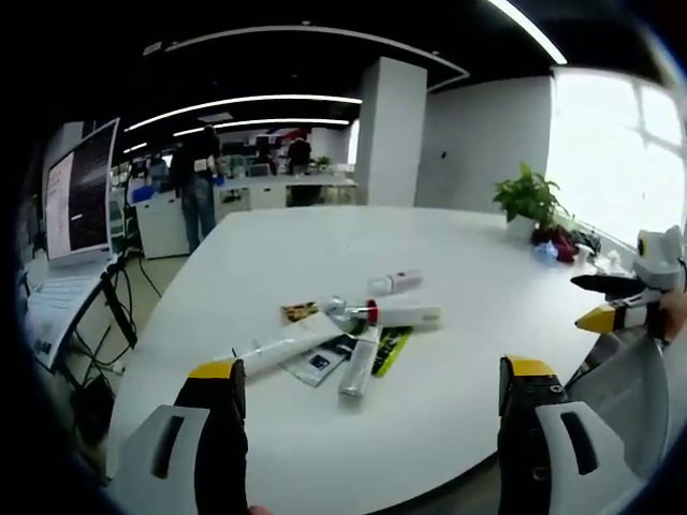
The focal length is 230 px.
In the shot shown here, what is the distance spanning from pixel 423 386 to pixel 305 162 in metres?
4.129

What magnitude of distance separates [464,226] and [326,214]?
65.6 cm

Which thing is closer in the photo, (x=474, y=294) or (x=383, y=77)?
(x=474, y=294)

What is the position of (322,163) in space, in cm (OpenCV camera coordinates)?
(-99.7, -234.2, 484.5)

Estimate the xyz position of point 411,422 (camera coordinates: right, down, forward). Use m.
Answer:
(0.051, 0.176, 0.206)

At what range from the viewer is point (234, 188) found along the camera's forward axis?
2.072 meters

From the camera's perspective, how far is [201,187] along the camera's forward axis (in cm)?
168.4

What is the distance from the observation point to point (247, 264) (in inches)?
20.09

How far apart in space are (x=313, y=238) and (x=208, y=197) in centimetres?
186.3

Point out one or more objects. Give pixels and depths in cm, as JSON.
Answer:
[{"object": "skincare tubes", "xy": [363, 359], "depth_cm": 25.5}, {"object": "white bench", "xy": [451, 258], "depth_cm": 64.5}]

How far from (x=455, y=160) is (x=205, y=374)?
11.157 feet

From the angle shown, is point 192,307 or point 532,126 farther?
point 532,126

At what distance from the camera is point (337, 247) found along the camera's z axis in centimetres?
64.3

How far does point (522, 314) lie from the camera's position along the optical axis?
393 mm

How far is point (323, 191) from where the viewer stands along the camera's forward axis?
10.874 ft

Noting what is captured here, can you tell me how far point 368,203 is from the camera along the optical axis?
9.335 ft

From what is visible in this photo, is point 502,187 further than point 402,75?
No

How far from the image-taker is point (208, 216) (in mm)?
1843
